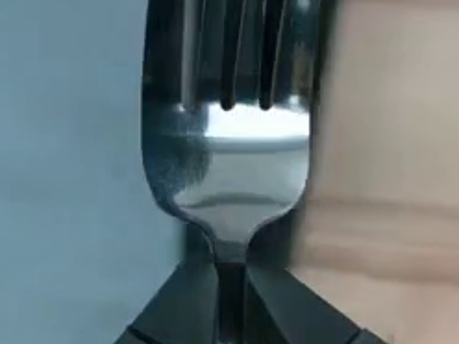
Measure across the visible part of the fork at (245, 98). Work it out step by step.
True span ~ 3.0 cm
Endpoints: (142, 89), (312, 104)
Span in the image = sqrt((312 - 142)**2 + (104 - 89)**2) = 171 px
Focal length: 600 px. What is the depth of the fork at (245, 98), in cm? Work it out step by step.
Depth = focal length * true span / span in the image = 600 * 3.0 / 171 = 10.5 cm
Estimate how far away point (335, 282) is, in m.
0.190
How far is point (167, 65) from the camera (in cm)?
10.3
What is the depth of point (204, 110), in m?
0.105
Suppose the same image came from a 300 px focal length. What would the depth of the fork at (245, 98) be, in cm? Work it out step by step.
Depth = focal length * true span / span in the image = 300 * 3.0 / 171 = 5.3 cm
